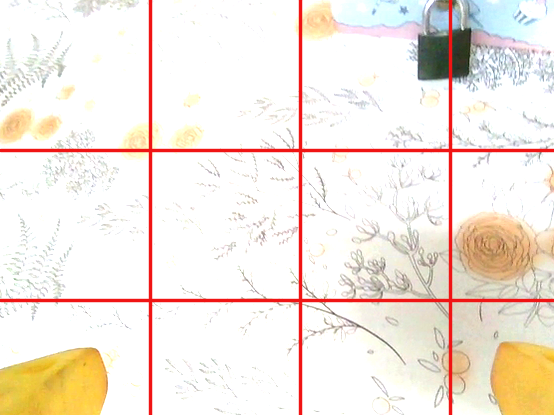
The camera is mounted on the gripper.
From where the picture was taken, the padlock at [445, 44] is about 0.24m away.
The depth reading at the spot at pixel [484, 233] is 0.21m.
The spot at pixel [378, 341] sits 0.20m from the camera.
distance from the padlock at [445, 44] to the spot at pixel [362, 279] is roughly 0.16m
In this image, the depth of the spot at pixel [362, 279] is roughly 0.22m.
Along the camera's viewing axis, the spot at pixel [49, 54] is 0.40m out.
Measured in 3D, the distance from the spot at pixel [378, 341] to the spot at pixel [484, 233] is 0.08m.
